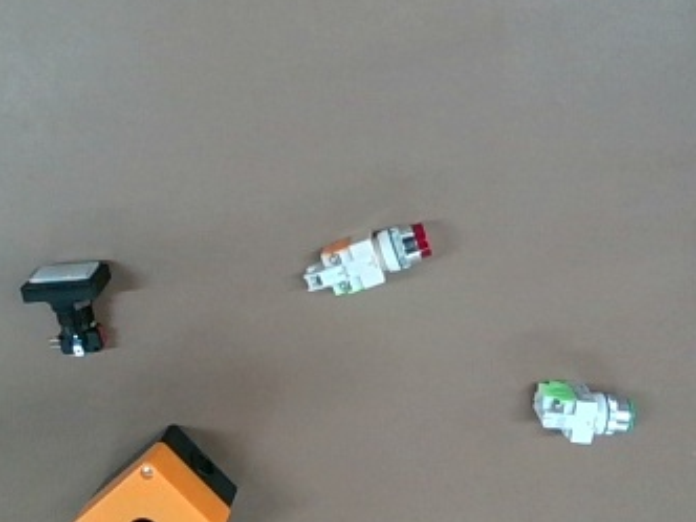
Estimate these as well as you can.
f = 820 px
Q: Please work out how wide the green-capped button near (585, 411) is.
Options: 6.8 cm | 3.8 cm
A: 3.8 cm
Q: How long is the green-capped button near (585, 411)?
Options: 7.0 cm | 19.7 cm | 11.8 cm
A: 7.0 cm
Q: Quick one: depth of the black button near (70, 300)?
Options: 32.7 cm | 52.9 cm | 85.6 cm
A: 52.9 cm
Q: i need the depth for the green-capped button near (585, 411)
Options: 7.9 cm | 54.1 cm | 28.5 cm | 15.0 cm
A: 54.1 cm
